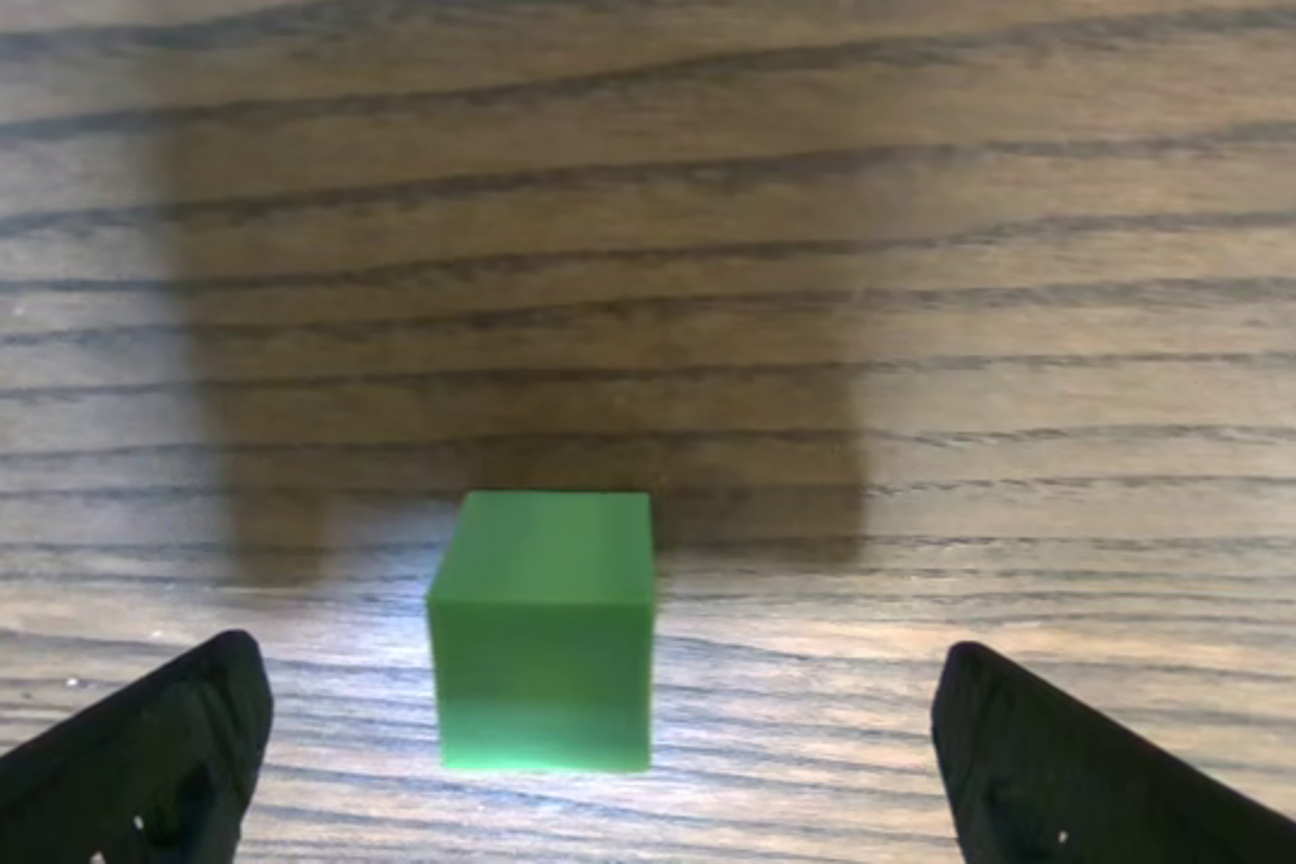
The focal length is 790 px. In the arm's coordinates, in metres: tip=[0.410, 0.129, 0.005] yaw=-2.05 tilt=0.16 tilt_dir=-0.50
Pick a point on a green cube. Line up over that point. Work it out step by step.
Green cube: at (543, 630)
Going straight down, the gripper lands at: (598, 681)
Error right in the image ≈ -0.007 m
Error up in the image ≈ 0.011 m
Image right, in the arm's axes = (cos(yaw), sin(yaw)) = (cos(-2.05), sin(-2.05)) = (-0.461, -0.887)
Image up, in the arm's axes = (-sin(yaw), cos(yaw)) = (0.887, -0.461)
Move = error right × image right + error up × image up = -0.007 × (-0.461, -0.887) + 0.011 × (0.887, -0.461) = (0.013, 0.001) m
New position = tip + move = (0.410, 0.129) + (0.013, 0.001) = (0.423, 0.130) m
Length of the move = √(0.013² + 0.001²) = 0.013 m
Lined up to begin with (within 0.02 m)? 0.013 < 0.02, so yes
